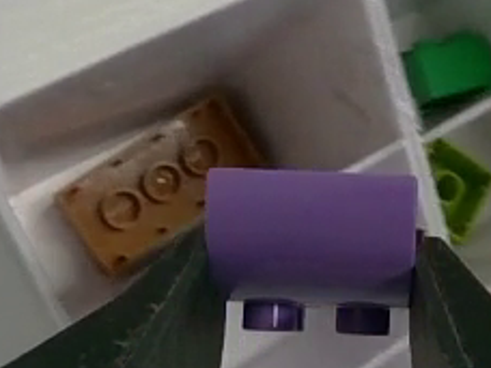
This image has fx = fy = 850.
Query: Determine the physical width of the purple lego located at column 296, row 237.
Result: About 3.2 cm, judging by the image.
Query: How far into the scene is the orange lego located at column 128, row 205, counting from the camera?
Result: That's 27.9 cm.
